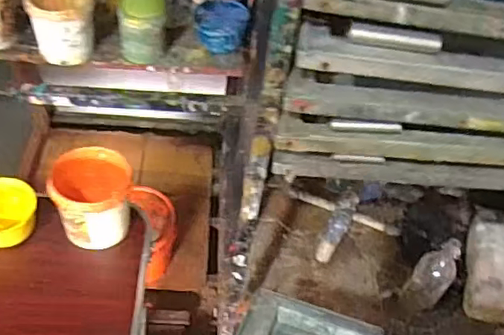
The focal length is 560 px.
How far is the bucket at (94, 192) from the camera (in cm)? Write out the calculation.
Opposite edges: (90, 146), (90, 250)
Real span ≈ 16.8 cm
Span in pixels = 250 - 146 = 104 px
Depth = focal length × real span / span in pixels = 560 × 16.8 / 104 = 90.5 cm
